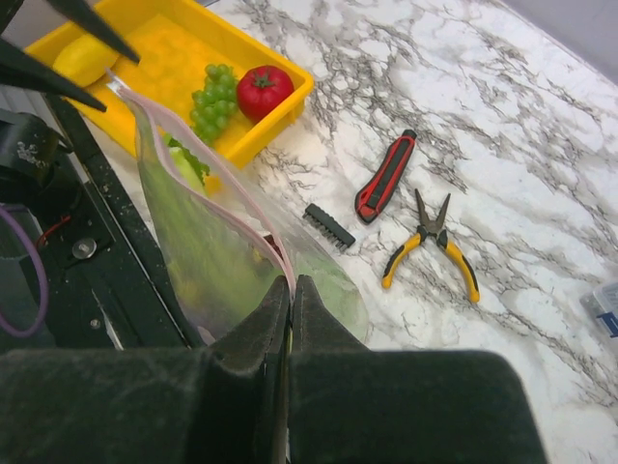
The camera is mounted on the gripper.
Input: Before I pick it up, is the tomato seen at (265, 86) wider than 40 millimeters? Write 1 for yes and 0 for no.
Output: 1
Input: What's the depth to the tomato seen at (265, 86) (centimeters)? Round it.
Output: ~51 centimeters
